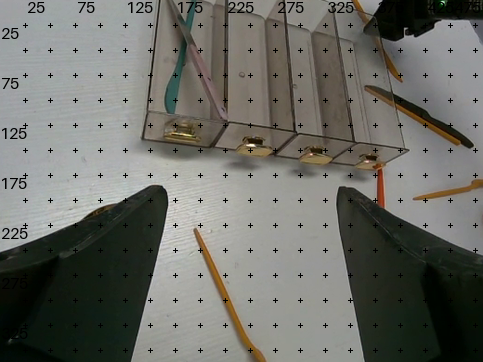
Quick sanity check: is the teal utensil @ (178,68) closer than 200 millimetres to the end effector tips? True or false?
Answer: False.
